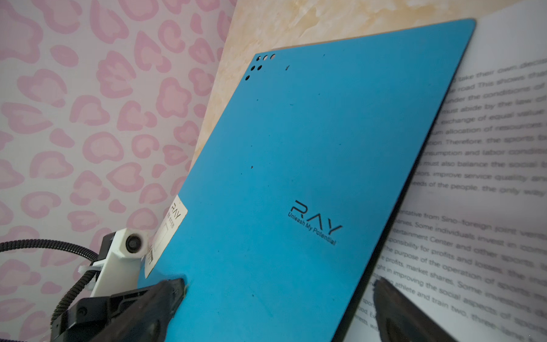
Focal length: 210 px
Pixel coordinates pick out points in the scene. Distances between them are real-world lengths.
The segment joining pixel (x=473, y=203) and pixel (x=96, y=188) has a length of 63 centimeters.
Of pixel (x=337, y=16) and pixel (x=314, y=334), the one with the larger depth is pixel (x=337, y=16).
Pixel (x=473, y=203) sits 11 centimeters from the camera.
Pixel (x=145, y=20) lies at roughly 43 centimeters from the camera.
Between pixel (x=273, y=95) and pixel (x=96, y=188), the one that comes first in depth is pixel (x=273, y=95).
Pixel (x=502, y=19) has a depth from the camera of 12 centimeters.
